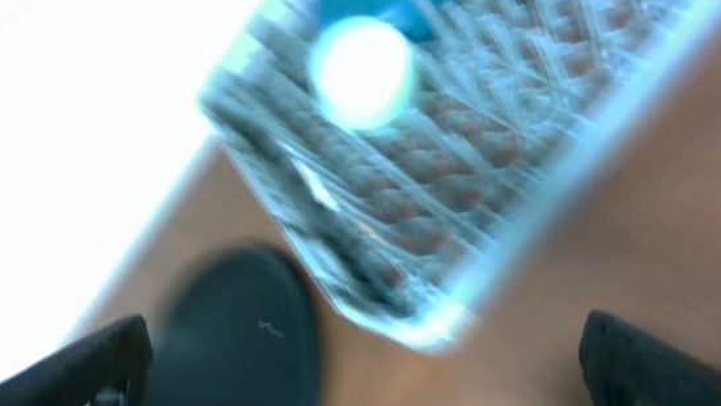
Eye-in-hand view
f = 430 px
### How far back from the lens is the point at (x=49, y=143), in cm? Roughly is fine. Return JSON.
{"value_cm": 65}

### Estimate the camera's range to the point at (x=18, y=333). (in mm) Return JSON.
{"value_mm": 808}

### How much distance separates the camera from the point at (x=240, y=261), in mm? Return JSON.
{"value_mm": 588}

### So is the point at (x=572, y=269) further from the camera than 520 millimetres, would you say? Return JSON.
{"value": false}

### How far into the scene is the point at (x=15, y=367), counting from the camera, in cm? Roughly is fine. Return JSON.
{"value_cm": 84}

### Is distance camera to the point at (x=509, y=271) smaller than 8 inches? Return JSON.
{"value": false}

